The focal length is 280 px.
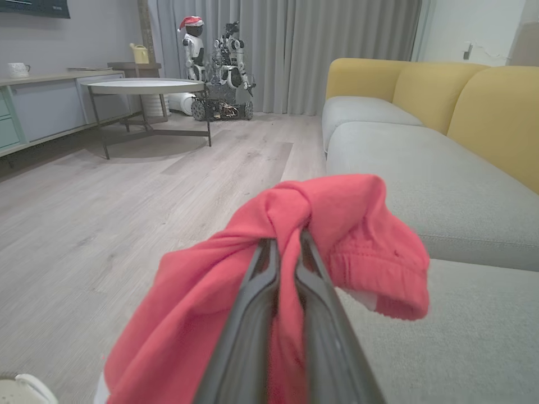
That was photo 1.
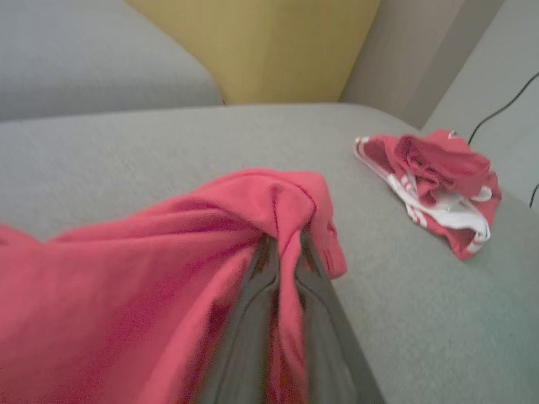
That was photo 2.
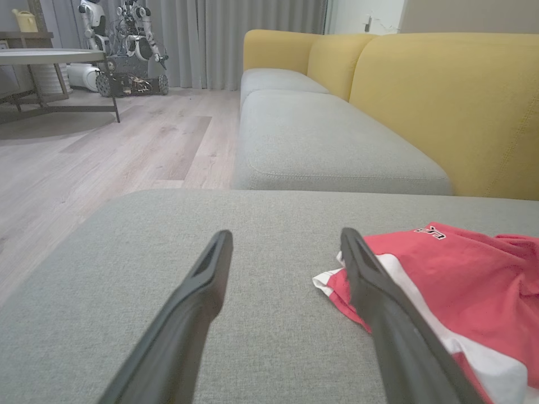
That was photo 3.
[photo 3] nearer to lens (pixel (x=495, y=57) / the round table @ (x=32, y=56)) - pixel (x=495, y=57)
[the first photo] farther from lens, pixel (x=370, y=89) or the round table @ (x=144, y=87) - pixel (x=370, y=89)
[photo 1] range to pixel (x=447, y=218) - 0.566 m
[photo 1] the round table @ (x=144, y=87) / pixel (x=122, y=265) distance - 1.238 m
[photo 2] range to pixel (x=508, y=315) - 0.225 m
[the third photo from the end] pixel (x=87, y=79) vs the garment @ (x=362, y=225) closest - the garment @ (x=362, y=225)
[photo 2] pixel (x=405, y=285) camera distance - 0.208 m
